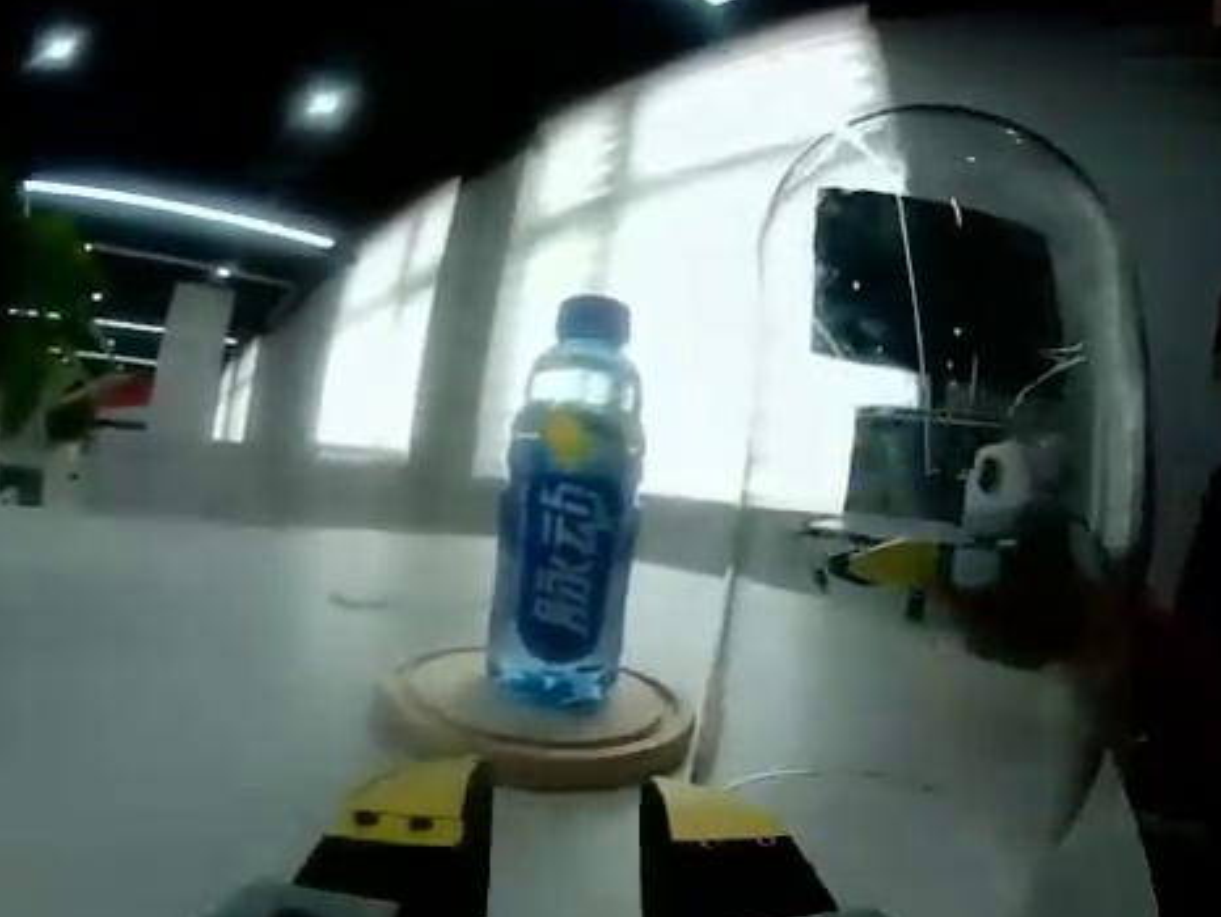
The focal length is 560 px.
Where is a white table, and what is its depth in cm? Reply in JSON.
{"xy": [132, 687], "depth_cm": 21.6}
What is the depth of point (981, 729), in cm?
30.6
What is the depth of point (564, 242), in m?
2.018
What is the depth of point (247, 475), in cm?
96.4
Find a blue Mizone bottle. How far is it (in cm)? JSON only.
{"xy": [569, 538], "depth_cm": 26.0}
